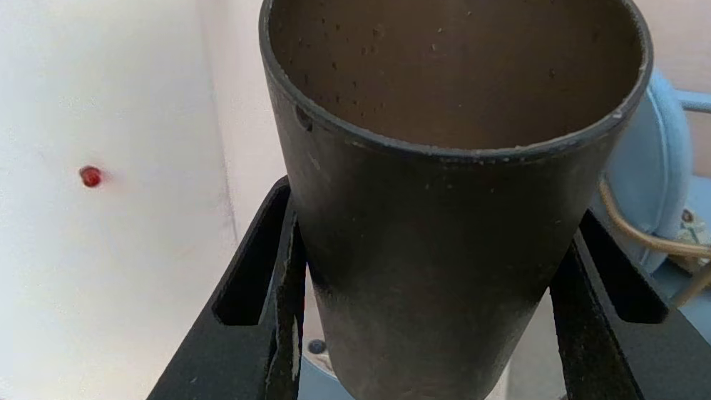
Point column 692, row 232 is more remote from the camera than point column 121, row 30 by 49.2 cm.
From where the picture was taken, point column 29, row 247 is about 19.9 cm away.
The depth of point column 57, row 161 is 17.3 cm.
